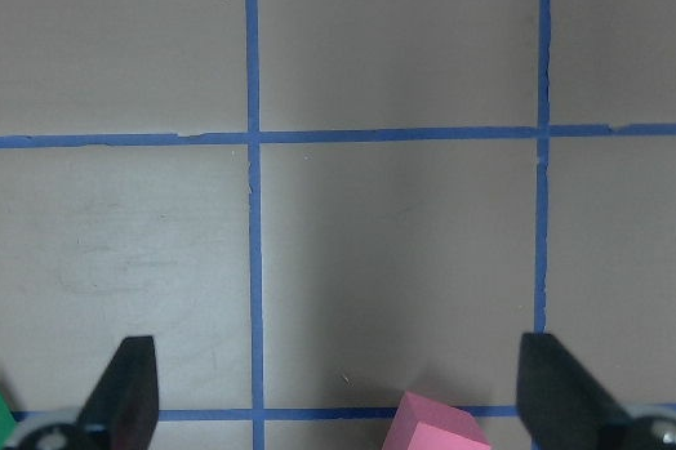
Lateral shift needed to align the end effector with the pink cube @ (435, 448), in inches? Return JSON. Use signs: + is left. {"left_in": -4}
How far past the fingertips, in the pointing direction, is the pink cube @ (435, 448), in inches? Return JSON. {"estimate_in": 10}
